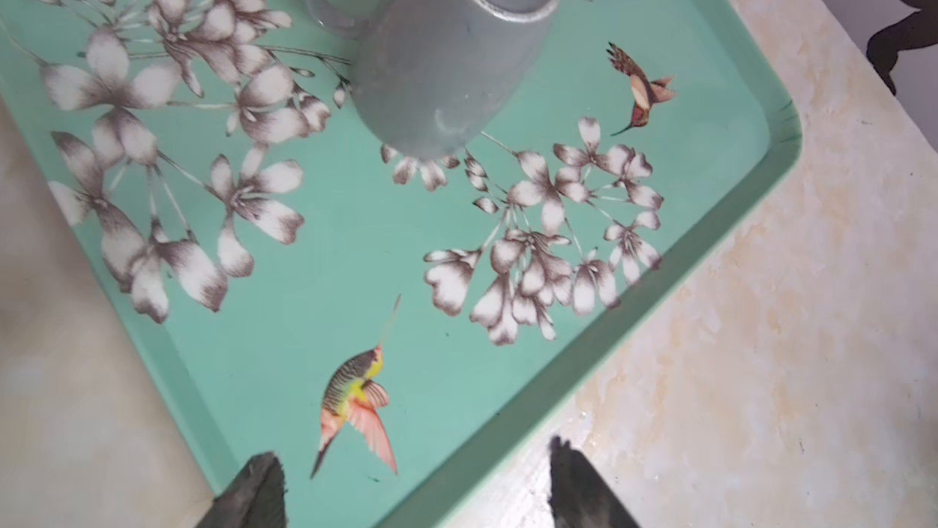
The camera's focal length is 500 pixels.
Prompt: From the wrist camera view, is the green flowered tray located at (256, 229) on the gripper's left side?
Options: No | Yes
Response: Yes

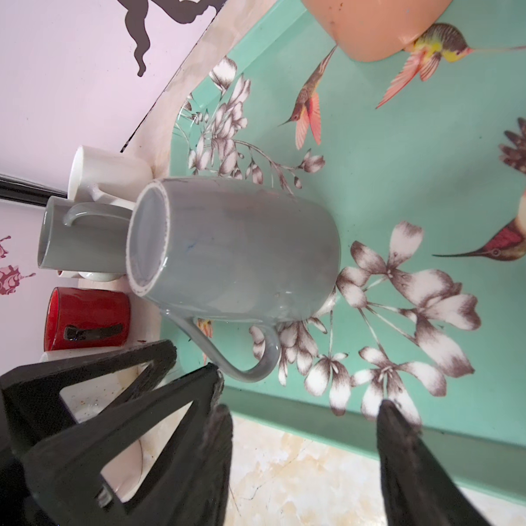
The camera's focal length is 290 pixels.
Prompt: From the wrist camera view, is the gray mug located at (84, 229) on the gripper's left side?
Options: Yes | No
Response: Yes

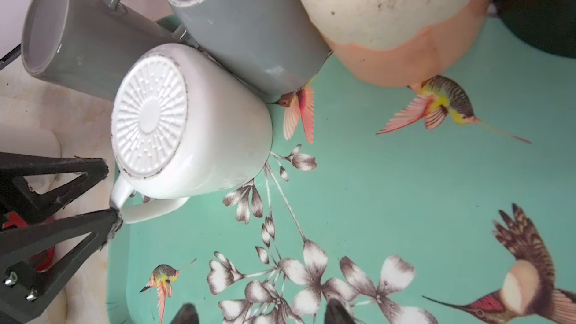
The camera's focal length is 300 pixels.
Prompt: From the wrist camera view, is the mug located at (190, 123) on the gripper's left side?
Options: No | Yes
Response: Yes

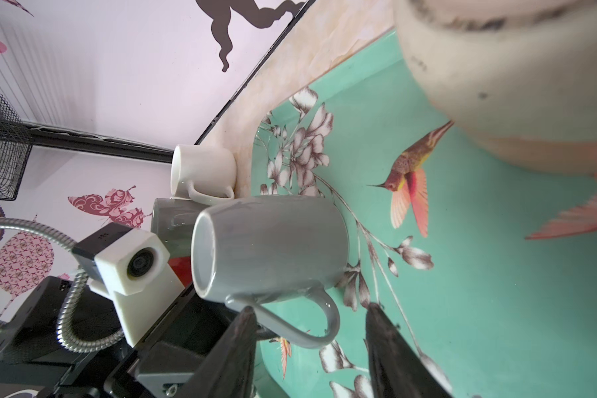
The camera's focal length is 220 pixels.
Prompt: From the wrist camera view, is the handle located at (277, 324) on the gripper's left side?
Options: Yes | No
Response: Yes

